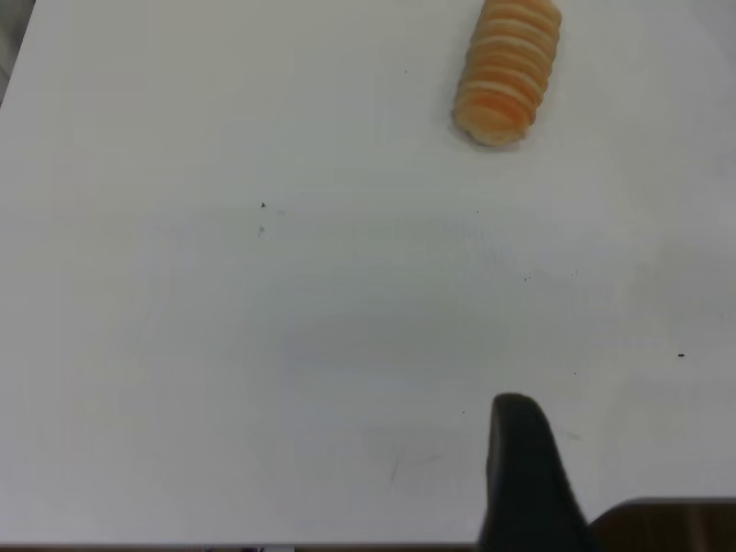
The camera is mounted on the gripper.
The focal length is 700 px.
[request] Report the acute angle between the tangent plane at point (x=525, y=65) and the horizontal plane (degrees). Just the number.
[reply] 19
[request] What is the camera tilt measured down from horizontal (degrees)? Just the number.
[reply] 62
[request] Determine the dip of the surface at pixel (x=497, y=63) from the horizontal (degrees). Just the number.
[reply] 10
